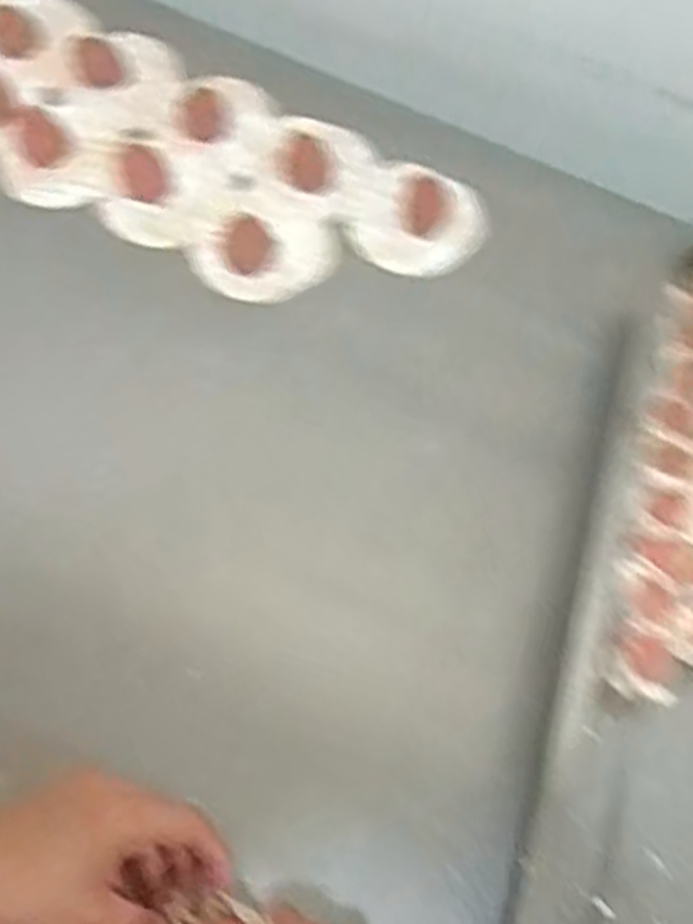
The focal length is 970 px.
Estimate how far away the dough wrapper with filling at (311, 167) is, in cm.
64.0
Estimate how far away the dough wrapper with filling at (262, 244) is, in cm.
61.4
